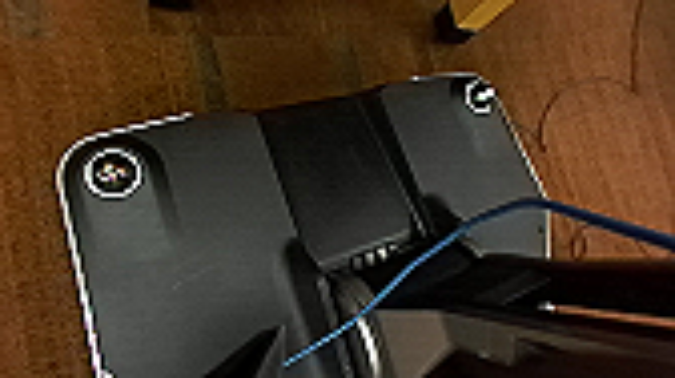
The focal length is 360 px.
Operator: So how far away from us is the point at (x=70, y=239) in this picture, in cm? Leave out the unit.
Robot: 37.3
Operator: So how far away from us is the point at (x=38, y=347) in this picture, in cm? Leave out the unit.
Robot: 55.5
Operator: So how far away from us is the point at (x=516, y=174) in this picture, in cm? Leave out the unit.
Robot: 59.8
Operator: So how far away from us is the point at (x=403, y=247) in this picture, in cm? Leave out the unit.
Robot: 51.2
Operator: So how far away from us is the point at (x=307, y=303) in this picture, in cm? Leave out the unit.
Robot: 39.6
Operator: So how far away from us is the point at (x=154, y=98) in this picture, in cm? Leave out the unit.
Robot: 68.9
